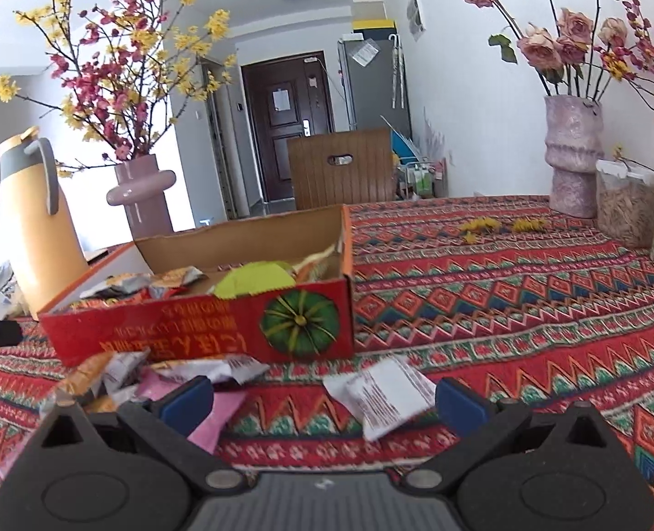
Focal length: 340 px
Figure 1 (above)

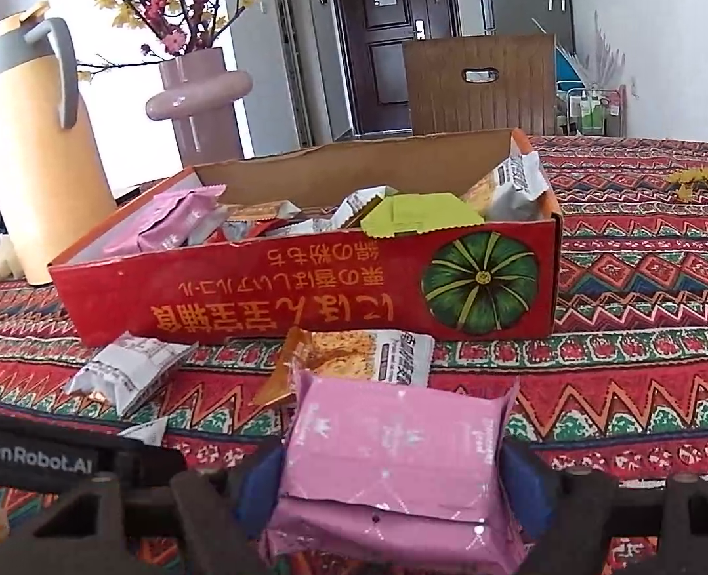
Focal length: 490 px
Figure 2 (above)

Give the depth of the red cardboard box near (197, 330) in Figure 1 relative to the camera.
about 0.25 meters
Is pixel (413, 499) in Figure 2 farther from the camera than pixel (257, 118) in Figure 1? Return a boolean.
false
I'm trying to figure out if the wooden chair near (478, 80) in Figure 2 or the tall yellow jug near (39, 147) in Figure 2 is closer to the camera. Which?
the tall yellow jug
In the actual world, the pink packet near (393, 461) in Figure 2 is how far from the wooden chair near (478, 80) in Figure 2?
about 1.23 meters
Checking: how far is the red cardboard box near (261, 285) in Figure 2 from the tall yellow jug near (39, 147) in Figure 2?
about 0.36 meters
